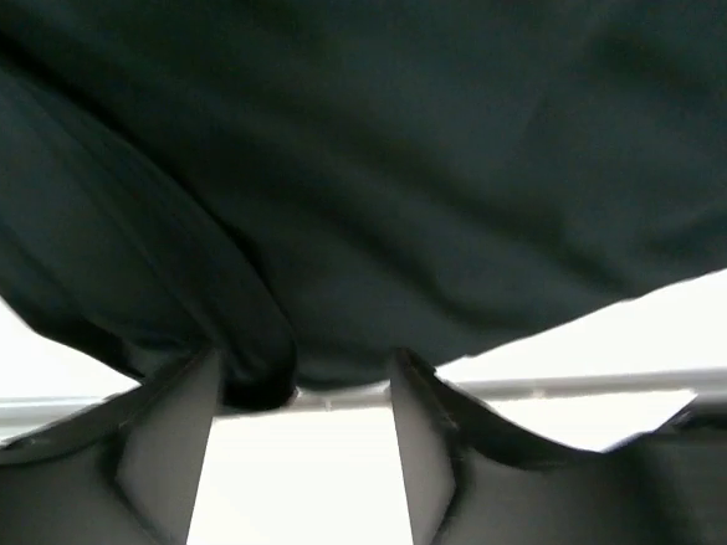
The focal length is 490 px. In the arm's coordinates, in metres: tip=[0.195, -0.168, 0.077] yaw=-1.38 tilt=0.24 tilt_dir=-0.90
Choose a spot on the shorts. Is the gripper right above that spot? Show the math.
Shorts: at (342, 186)
Going straight down, the gripper lands at: (272, 231)
Offset right in the image ≈ 0.028 m
Offset up in the image ≈ 0.017 m
Image right, in the arm's axes = (cos(yaw), sin(yaw)) = (cos(-1.38), sin(-1.38)) = (0.190, -0.982)
Image up, in the arm's axes = (-sin(yaw), cos(yaw)) = (0.982, 0.190)
Move = offset right × image right + offset up × image up = 0.028 × (0.190, -0.982) + 0.017 × (0.982, 0.190) = (0.022, -0.024) m
Target = tip + move = (0.195, -0.168) + (0.022, -0.024) = (0.217, -0.192) m
Distance to move = √(0.022² + (-0.024)²) = 0.033 m
Lined up (within 0.02 m)? 0.033 ≥ 0.02, so no
